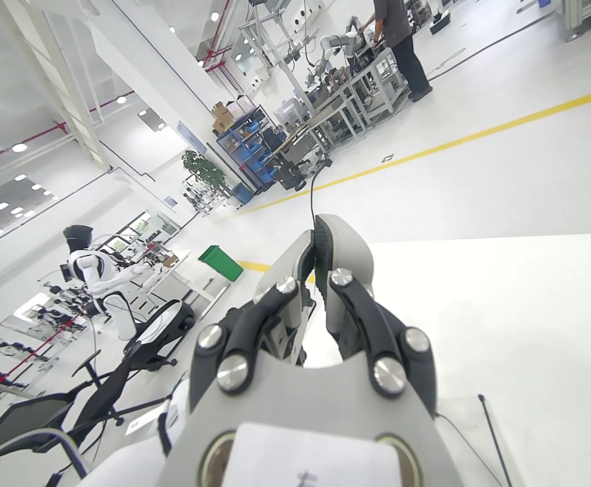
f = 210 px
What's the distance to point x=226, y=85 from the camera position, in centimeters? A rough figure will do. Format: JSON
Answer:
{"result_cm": 626}
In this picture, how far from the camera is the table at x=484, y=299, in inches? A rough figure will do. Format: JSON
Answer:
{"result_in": 12}
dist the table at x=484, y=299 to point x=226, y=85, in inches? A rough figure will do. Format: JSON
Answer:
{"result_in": 315}
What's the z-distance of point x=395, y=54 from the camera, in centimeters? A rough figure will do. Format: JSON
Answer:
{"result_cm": 279}
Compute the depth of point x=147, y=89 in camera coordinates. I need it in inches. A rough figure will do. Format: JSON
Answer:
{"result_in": 168}
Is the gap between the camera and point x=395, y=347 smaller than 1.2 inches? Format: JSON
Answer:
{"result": false}
